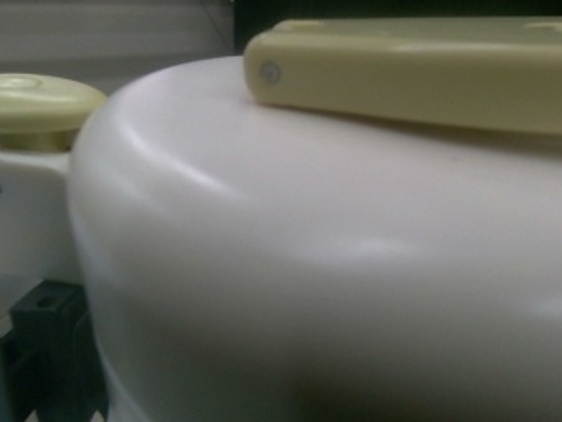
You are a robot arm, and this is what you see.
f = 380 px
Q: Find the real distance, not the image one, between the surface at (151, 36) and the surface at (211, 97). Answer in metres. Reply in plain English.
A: 1.497m
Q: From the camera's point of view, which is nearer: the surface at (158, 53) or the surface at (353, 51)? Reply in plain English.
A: It's the surface at (353, 51).
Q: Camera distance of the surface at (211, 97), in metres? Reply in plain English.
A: I'd say 0.077m.
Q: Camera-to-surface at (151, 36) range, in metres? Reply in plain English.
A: That's 1.372m.
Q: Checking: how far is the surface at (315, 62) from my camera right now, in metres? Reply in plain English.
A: 0.066m or so.
